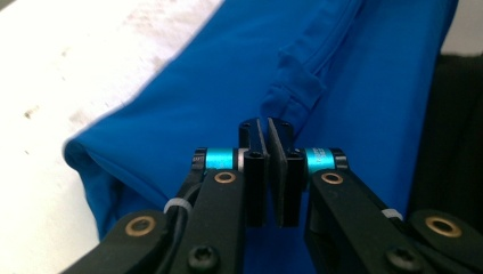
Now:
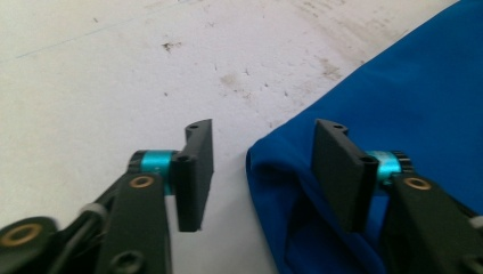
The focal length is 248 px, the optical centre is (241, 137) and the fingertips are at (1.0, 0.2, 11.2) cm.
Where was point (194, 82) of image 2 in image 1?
[49, 132]
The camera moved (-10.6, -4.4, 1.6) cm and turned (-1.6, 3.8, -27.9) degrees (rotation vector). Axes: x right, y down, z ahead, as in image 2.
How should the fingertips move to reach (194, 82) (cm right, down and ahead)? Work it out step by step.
Same point in image 1: (49, 132)
Lens distortion: small
With the camera's turn undone = (49, 132) rotated by (1.6, -3.8, 27.9) degrees = (49, 26)
Parallax in x = 49 − 194 = -145 px
Pixels from centre = 49 − 241 = -192 px
Depth = (focal length × move right − pixels from centre × move ahead) ÷ parallax = (248 × (-10.6) − (-192) × 1.6) ÷ (-145) = (-2628.8 − (-307.2)) ÷ (-145) = -2321.6 ÷ (-145) = 16.0 cm
Right of the camera = (x − centre x) × depth ÷ focal length = (194 − 241) × 16.0 ÷ 248 = -3.0 cm
Down from the camera = (y − centre y) × depth ÷ focal length = (82 − 137) × 16.0 ÷ 248 = -3.5 cm
Offset = (right, down, depth) − fingertips = (-3.0, -3.5, 16.0) − (1.0, 0.2, 11.2) = (-4.0, -3.7, 4.8) cm
Between the fingers? no
